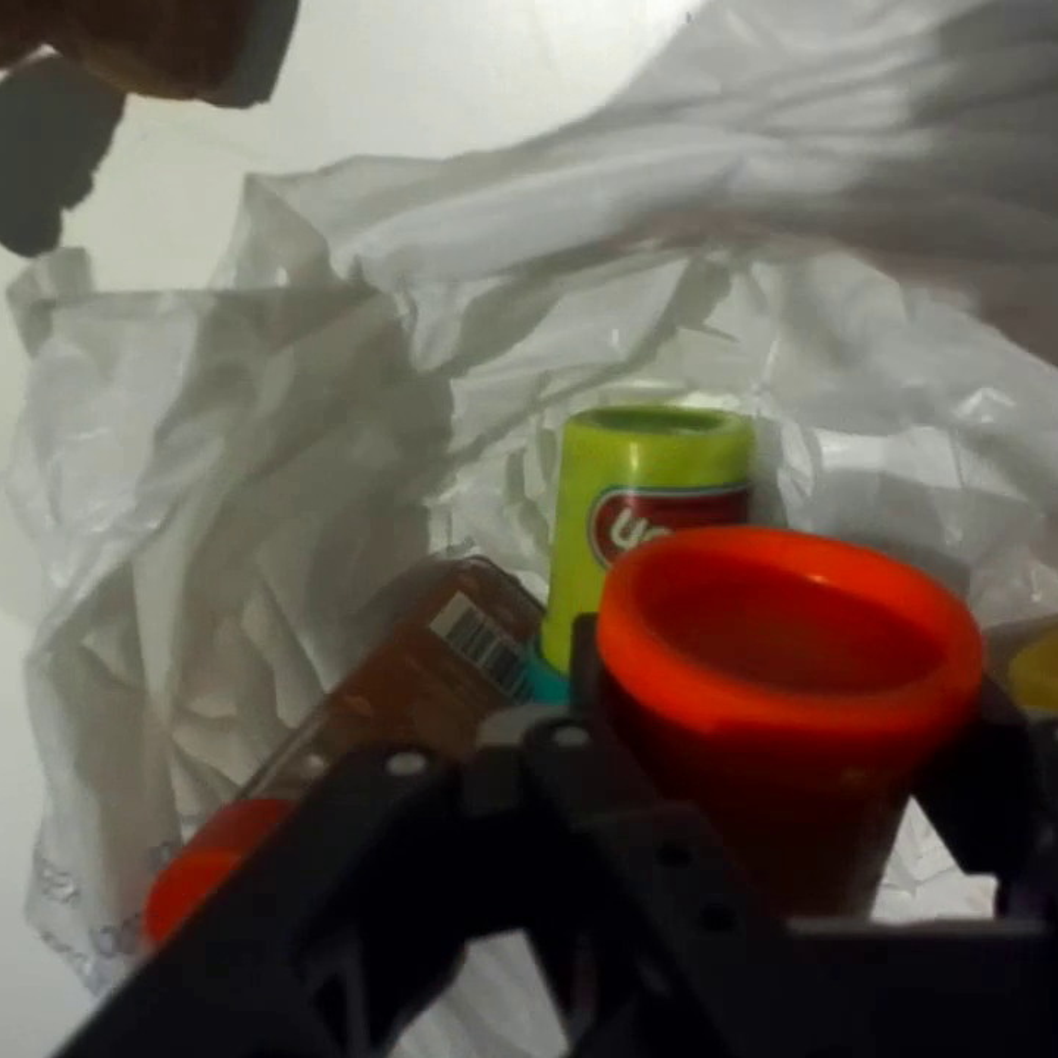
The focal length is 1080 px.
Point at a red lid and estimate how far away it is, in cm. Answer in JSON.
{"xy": [783, 641], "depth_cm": 16.6}
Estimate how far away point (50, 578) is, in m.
0.171
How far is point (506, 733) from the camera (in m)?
0.136
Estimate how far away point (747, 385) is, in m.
0.207
